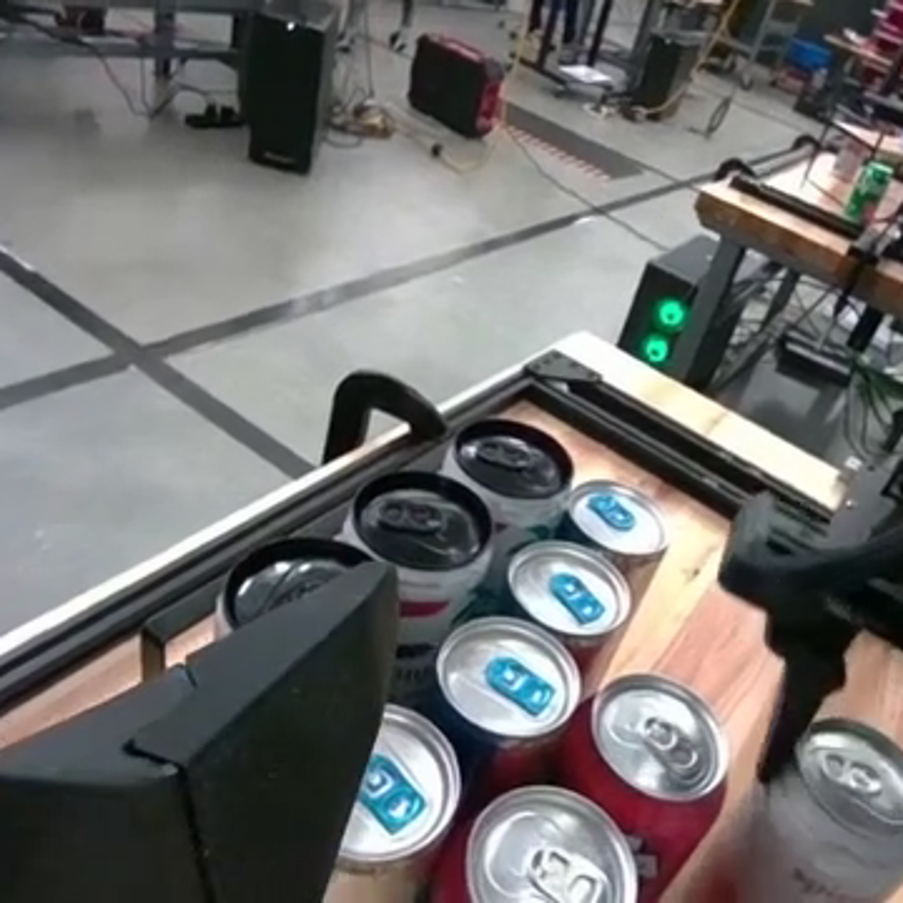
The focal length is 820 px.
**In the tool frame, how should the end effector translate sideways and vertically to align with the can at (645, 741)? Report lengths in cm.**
right 1.6 cm; down 14.4 cm

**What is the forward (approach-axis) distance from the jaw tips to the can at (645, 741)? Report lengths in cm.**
14.9 cm

